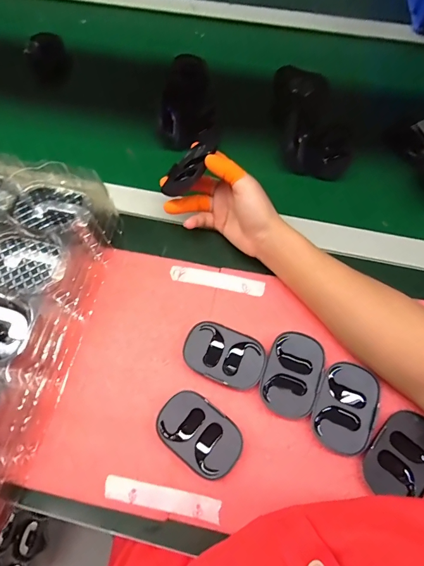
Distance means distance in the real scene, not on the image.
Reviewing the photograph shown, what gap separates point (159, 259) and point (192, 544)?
303 mm

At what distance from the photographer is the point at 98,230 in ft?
1.36

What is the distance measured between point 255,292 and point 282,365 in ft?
0.30

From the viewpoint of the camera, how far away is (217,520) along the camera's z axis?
340mm

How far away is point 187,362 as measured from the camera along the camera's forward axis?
386 millimetres

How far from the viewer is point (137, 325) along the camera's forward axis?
1.376ft

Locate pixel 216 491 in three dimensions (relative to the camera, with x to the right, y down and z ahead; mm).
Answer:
(4, 202, 349)

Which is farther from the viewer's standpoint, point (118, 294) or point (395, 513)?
point (118, 294)

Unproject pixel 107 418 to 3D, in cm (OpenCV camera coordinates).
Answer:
(-10.9, 14.2, 37.8)

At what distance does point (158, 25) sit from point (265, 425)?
0.72m

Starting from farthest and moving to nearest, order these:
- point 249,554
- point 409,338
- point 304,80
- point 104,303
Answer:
1. point 304,80
2. point 104,303
3. point 409,338
4. point 249,554

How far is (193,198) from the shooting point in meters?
0.45

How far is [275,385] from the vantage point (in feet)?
1.24

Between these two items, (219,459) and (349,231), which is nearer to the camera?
(219,459)

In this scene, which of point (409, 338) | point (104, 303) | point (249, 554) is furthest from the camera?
point (104, 303)

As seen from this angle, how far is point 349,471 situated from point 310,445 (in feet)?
0.14

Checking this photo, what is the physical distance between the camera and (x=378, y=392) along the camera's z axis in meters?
0.37

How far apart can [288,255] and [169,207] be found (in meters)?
0.15

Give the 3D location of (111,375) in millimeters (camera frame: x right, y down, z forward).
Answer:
(-110, 101, 394)

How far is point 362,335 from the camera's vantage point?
36.6 cm

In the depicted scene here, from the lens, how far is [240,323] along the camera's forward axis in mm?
419

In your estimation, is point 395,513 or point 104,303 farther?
point 104,303

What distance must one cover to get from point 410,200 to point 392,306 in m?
0.25
